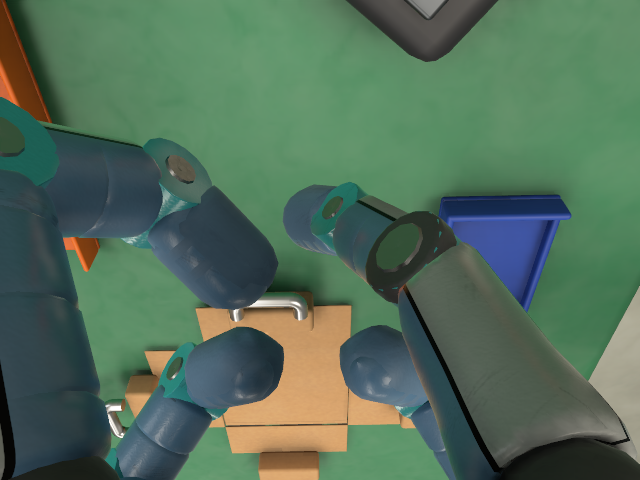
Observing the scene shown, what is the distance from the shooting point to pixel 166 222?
0.082 meters

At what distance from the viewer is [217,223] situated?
83 millimetres

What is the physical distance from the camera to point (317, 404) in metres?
0.564

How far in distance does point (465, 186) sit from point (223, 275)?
0.328 meters

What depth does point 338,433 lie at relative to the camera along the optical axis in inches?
23.61

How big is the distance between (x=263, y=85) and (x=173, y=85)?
0.190 feet

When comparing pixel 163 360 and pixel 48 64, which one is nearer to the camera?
pixel 48 64

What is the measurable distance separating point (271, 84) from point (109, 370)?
355 millimetres

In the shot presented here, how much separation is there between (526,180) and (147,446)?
0.342m

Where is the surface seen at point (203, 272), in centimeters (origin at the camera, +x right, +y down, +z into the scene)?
(-1.9, 0.5, 8.4)

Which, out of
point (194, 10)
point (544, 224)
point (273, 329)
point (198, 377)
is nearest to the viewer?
point (198, 377)

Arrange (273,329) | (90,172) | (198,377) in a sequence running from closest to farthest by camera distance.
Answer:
1. (90,172)
2. (198,377)
3. (273,329)

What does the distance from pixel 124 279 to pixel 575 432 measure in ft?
1.445

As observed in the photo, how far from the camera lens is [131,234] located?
3.13 inches

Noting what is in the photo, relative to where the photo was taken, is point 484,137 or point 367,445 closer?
point 484,137

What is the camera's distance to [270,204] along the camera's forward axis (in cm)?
39.3

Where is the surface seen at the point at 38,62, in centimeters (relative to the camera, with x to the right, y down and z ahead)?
(-17.6, -11.1, 32.1)

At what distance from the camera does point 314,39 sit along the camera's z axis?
12.35 inches

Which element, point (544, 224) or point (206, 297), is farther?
point (544, 224)

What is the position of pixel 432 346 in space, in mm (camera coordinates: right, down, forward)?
(14, 13, 63)

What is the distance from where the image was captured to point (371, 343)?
4.11 inches

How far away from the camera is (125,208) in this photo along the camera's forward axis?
0.242 ft

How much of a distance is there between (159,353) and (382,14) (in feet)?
1.255
